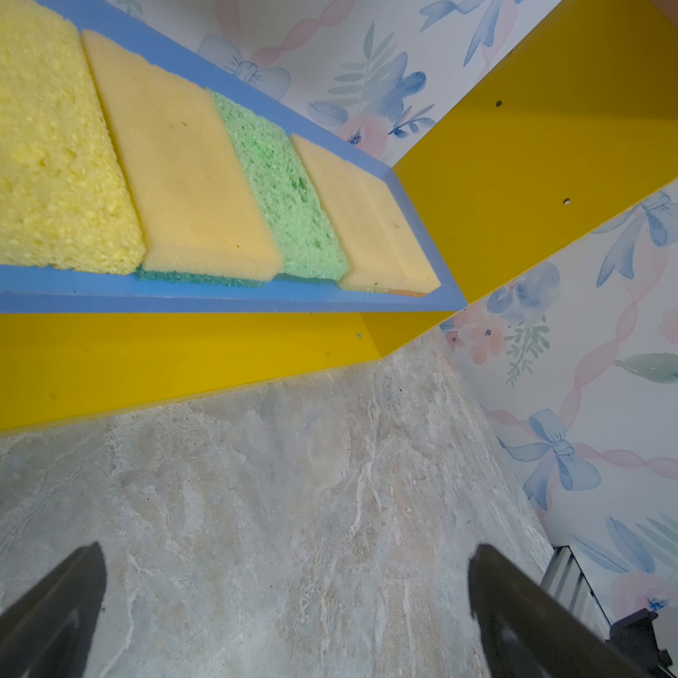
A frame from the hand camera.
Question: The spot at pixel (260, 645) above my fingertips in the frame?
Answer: no

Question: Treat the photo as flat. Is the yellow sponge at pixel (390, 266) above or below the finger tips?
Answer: above

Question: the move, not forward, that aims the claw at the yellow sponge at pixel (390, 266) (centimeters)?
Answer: 8.3 centimetres to the right, 1.1 centimetres up

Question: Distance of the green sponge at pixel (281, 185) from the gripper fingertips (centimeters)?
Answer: 20.1 centimetres

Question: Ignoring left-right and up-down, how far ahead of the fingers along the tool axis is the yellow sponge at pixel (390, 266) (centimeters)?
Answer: 21.9 centimetres

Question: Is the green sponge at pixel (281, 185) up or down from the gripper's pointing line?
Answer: up

